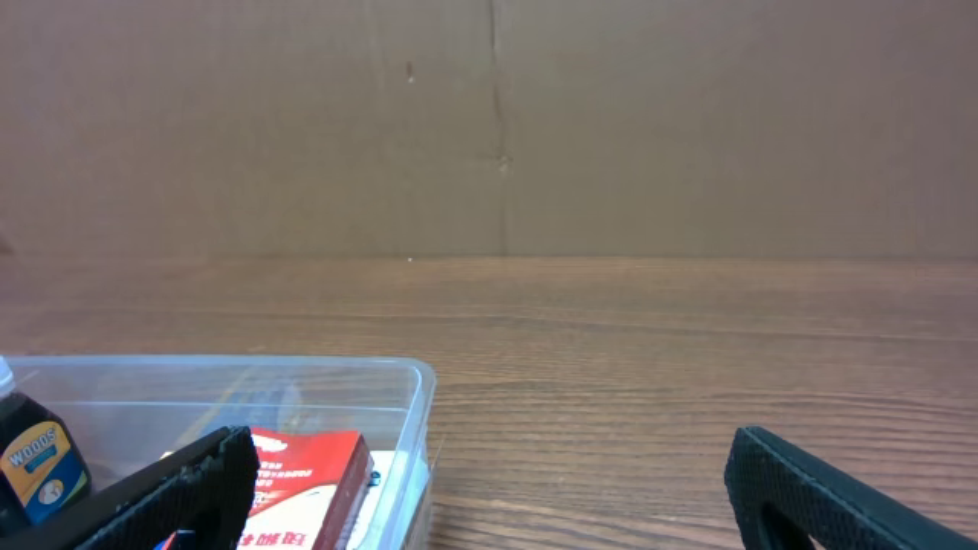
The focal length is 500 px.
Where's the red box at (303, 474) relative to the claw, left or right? left
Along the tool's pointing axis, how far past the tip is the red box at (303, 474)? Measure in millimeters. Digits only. 106
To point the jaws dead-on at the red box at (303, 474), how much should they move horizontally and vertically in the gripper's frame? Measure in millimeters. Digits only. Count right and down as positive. [-89, 119]
